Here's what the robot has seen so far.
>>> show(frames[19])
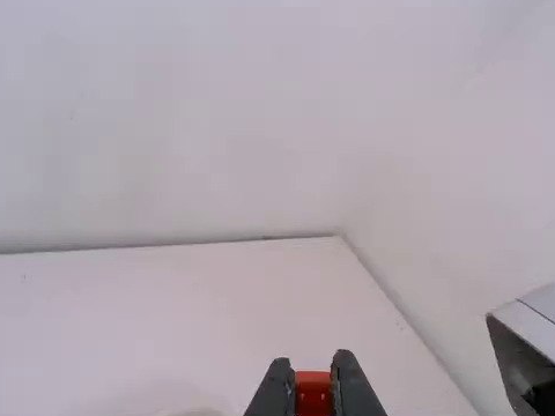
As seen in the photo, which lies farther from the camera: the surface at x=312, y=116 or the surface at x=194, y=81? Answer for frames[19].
the surface at x=312, y=116
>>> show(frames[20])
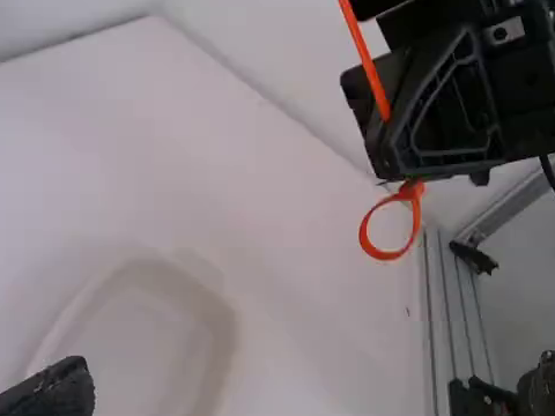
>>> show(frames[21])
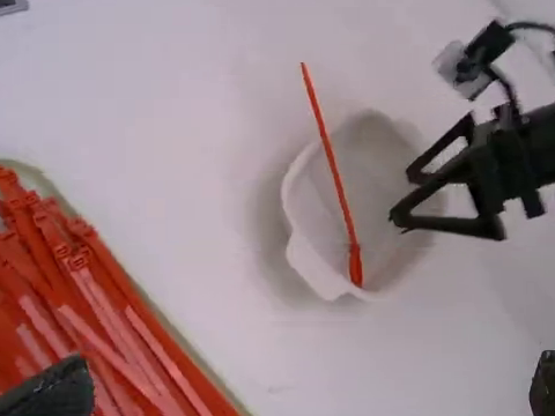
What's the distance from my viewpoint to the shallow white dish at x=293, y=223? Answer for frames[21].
approx. 35.1 cm
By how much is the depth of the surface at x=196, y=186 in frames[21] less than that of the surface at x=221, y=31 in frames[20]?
51.8 cm
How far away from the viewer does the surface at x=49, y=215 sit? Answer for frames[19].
approx. 56.2 cm
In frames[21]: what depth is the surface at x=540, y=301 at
approx. 53.4 cm
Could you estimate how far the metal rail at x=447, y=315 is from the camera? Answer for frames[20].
approx. 70.7 cm
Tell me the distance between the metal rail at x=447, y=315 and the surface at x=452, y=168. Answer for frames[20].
approx. 59.4 cm
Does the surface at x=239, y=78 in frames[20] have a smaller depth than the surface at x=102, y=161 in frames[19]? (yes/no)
no
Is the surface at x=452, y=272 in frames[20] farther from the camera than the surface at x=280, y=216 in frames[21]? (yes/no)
yes
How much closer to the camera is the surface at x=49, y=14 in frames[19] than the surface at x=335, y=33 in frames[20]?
43.1 cm
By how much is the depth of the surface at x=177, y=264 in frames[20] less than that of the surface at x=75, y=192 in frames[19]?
11.4 cm
